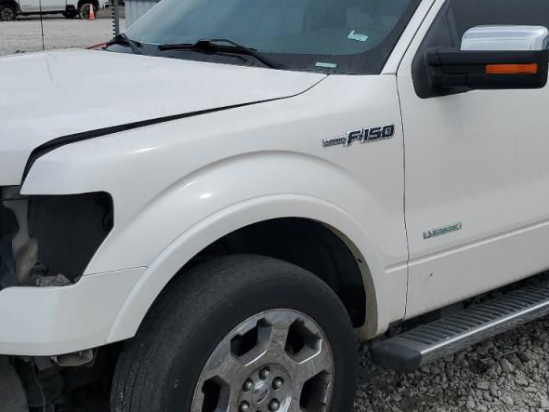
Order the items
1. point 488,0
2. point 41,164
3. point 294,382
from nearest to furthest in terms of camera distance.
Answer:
point 41,164, point 294,382, point 488,0

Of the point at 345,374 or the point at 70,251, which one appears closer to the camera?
the point at 70,251

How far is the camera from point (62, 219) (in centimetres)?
269

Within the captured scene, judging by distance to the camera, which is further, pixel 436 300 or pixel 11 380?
pixel 436 300

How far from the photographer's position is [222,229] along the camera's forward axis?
2827mm

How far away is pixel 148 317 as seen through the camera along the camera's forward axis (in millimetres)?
2836

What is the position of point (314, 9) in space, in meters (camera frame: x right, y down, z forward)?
(0.16, -0.77, 3.68)

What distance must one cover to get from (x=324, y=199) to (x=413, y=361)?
2.20 ft

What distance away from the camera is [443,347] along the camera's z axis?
11.0 feet

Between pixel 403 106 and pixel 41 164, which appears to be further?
pixel 403 106

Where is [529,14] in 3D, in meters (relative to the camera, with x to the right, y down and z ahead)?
(1.05, -0.79, 3.81)

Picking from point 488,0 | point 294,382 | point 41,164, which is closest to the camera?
point 41,164

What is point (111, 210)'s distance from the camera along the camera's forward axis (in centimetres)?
267

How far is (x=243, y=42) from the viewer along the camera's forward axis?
3.68 metres

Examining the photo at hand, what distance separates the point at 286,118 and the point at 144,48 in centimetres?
121

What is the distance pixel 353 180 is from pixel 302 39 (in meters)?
0.68

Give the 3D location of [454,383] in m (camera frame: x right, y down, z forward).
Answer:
(0.81, 0.80, 4.14)

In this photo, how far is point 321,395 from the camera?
125 inches

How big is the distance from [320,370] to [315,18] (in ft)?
4.53

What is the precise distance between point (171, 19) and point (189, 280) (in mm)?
1655

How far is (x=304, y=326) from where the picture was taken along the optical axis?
10.1 feet

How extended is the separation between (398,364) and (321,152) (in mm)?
802

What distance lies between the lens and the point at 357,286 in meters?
3.41
